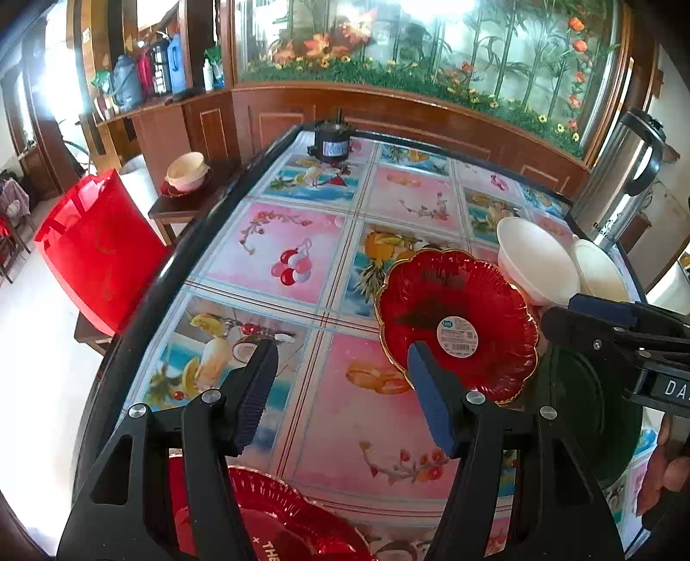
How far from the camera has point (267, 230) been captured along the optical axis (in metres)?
0.292

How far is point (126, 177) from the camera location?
113.5 cm

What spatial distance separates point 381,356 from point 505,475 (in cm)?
15.9

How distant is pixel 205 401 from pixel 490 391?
197 mm

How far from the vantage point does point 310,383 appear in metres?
0.194

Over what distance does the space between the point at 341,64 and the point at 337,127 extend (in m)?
0.824

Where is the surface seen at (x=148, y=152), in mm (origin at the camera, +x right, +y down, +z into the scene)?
(-1062, -714, 1043)

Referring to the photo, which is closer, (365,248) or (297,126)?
(365,248)

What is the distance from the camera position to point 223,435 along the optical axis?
62 millimetres

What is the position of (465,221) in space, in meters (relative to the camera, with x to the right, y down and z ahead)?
(0.170, -0.083, 0.332)

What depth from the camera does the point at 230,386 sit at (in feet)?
0.267

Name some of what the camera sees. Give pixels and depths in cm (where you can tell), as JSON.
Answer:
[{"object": "white round bowl", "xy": [534, 259], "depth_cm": 28.3}, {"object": "tall steel flask", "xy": [621, 176]}, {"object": "cream bowl", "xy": [599, 271]}, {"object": "dark green round plate", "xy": [578, 410]}, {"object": "fruit-patterned glass tabletop", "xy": [302, 259]}]

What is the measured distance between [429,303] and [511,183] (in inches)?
14.78

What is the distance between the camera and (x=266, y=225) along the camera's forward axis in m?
0.296

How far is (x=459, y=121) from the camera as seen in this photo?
886mm

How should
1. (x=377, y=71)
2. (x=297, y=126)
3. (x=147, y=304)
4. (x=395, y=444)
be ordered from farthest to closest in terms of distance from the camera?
(x=377, y=71) > (x=297, y=126) > (x=147, y=304) > (x=395, y=444)

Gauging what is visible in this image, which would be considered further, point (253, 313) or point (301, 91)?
point (301, 91)

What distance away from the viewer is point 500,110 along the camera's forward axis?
2.717ft
